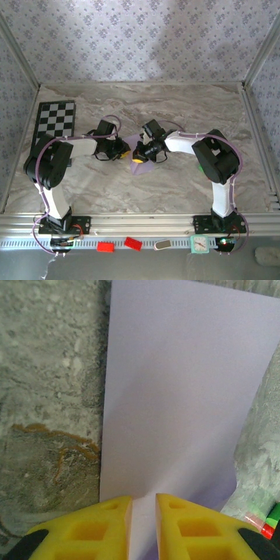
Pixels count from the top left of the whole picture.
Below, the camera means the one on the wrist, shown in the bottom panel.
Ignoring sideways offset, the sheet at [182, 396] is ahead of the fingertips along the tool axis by 1.3 cm.
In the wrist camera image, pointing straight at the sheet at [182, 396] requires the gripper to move up.
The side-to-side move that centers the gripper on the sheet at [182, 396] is 1.5 cm to the right.
